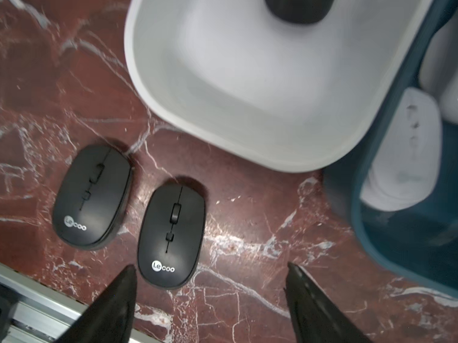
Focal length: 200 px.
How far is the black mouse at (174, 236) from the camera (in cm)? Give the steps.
Physical span ≈ 5.7 cm
Opposite edges: (140, 229), (201, 243)
Span in the image = √((201 − 140)² + (243 − 229)²) = 63 px
Distance from the camera = focal length × physical span ÷ span in the image = 200 × 5.7 ÷ 63 = 18.1 cm
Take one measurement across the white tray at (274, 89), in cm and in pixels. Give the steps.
Physical span ≈ 16.2 cm
Opposite edges: (131, 76), (394, 76)
Span in the image = 394 − 131 = 263 px
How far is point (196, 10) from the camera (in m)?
0.182
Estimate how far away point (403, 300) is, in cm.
20.8
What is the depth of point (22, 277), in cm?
22.3
